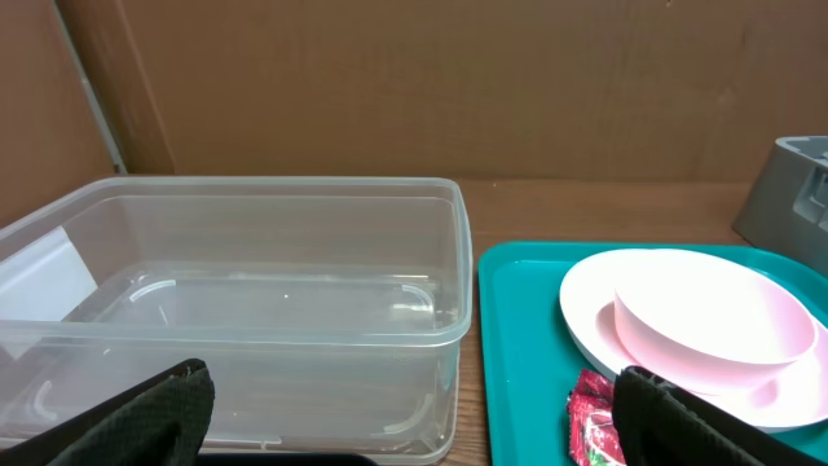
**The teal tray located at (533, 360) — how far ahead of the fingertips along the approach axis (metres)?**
0.169 m.

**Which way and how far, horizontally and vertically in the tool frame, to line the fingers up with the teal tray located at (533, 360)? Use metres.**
Right: 0.088 m, then down: 0.150 m.

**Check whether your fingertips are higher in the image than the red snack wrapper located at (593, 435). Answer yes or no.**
Yes.

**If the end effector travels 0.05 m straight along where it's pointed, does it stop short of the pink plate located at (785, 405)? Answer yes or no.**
Yes.

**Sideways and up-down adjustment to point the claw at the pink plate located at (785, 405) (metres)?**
Right: 0.232 m, then down: 0.139 m.

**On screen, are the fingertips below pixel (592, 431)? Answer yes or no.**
No.

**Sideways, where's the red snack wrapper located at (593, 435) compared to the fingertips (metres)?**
Right: 0.105 m.

